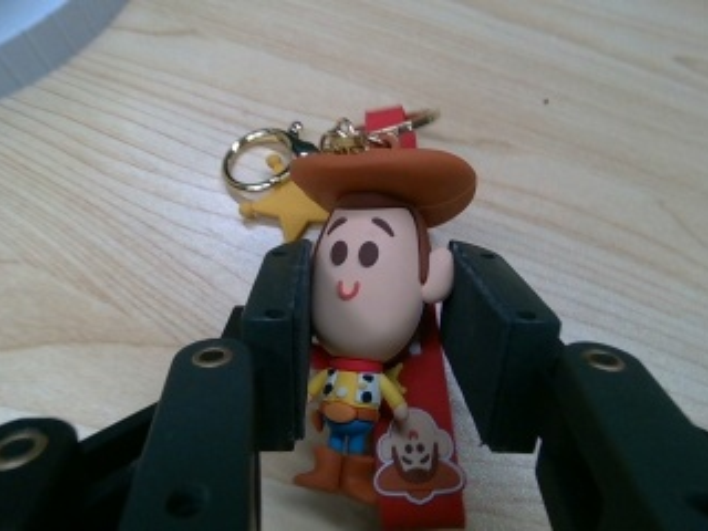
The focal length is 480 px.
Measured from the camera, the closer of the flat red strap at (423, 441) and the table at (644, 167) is the flat red strap.
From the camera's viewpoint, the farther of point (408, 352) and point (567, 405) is point (408, 352).
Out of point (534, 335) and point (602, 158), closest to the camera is point (534, 335).
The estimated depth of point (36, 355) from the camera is 11.5 centimetres.
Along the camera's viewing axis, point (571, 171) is 14.4 centimetres out.
